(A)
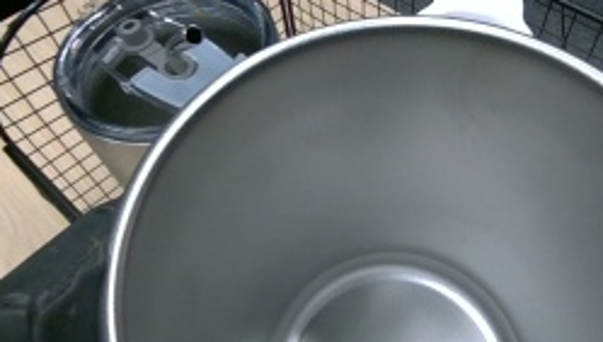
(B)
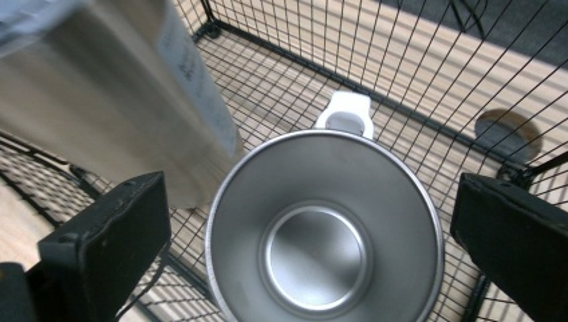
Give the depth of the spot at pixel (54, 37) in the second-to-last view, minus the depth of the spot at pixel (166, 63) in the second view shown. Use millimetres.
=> 384
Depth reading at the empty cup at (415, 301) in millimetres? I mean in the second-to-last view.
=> 104
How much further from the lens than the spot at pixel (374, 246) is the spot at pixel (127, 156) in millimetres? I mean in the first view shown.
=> 93
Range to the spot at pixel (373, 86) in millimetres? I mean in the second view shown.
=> 259
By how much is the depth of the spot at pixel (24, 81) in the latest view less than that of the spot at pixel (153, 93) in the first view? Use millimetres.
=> 119
